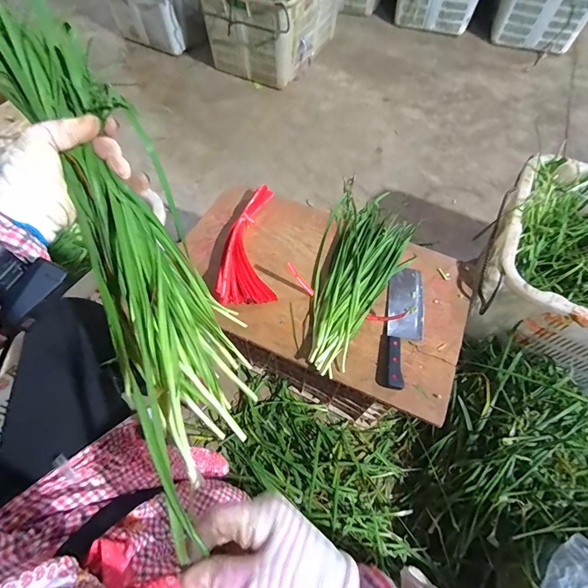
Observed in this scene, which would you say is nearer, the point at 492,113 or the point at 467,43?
the point at 492,113

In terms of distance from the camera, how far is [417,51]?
6.115ft

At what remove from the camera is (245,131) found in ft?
4.851

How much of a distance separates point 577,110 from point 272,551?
2.166m

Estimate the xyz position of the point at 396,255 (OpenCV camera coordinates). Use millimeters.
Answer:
(226, -85, 758)

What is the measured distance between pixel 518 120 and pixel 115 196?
1843 mm

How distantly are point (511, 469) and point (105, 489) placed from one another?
2.392 ft

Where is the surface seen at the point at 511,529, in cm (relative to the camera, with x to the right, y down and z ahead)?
(40.4, 43.8, 64.0)

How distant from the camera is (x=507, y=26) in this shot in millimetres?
1843

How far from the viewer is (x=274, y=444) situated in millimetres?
809

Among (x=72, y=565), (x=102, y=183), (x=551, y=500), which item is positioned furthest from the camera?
(x=551, y=500)

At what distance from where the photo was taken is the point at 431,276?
0.740 meters

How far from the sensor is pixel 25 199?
32.6 centimetres

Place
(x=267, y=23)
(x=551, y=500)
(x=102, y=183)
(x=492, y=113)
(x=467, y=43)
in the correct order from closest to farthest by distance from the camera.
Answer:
(x=102, y=183) → (x=551, y=500) → (x=267, y=23) → (x=492, y=113) → (x=467, y=43)

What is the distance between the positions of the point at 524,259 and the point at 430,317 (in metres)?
0.343

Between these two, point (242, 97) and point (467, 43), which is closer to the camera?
point (242, 97)

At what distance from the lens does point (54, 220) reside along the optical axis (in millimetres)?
334

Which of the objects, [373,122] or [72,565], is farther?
[373,122]

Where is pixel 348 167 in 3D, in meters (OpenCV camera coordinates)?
(0.218, -0.500, 1.368)

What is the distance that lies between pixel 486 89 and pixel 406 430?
67.85 inches

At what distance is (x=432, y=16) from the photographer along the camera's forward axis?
189.8 centimetres

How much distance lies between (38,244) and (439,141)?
61.36 inches

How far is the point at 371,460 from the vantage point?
0.804 meters
